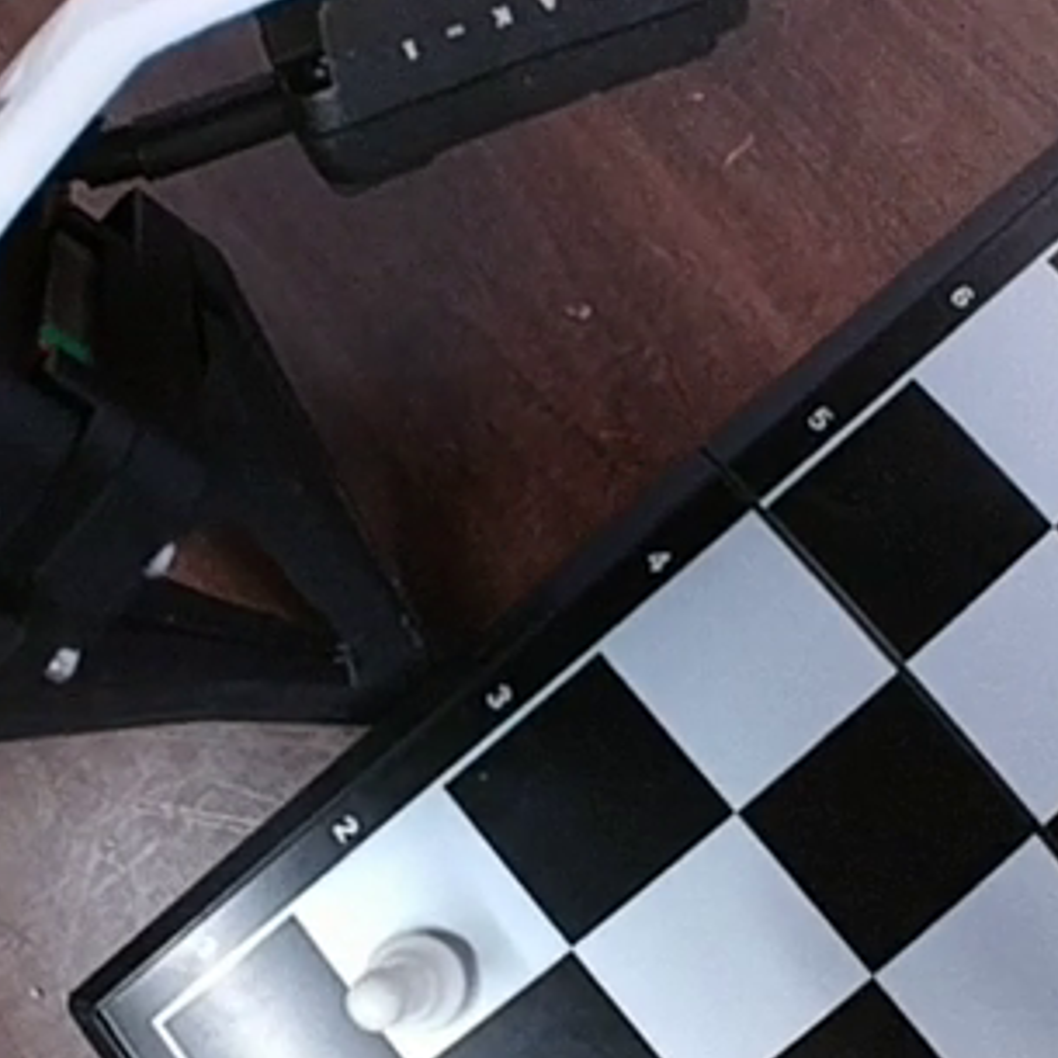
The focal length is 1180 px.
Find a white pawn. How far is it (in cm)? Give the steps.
Location: (417, 983)
Edges: (355, 981), (473, 981)
Span in pixels = 473 − 355 = 118 px
Actual span ≈ 1.8 cm
Depth = focal length × actual span ÷ span in pixels = 1180 × 1.8 ÷ 118 = 18.0 cm
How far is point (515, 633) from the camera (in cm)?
18.3
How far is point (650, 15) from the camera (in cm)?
11.2
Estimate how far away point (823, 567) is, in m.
0.172
